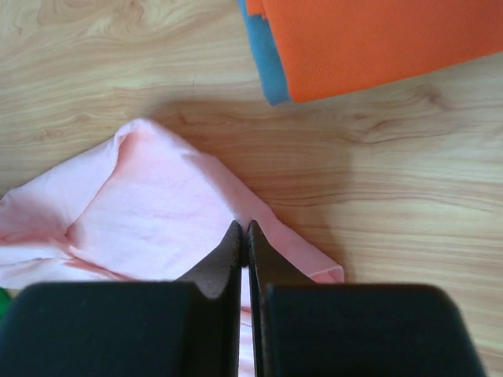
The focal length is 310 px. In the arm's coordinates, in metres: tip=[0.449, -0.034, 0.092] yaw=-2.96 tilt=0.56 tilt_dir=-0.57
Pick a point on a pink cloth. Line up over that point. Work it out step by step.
Pink cloth: at (142, 204)
Where the gripper would land: (291, 170)
Error right in the picture ≈ -0.146 m
Error up in the picture ≈ -0.067 m
Picture right, in the arm's axes = (cos(yaw), sin(yaw)) = (cos(-2.96), sin(-2.96)) = (-0.984, -0.181)
Picture up, in the arm's axes = (-sin(yaw), cos(yaw)) = (0.181, -0.984)
Move = error right · picture right + error up · picture up = -0.146 · (-0.984, -0.181) + (-0.067) · (0.181, -0.984) = (0.132, 0.092) m
New position = tip + move = (0.449, -0.034) + (0.132, 0.092) = (0.581, 0.058) m
Distance to move = √(0.132² + 0.092²) = 0.161 m
Lined up before the move (within 0.02 m)? 0.161 ≥ 0.02, so no
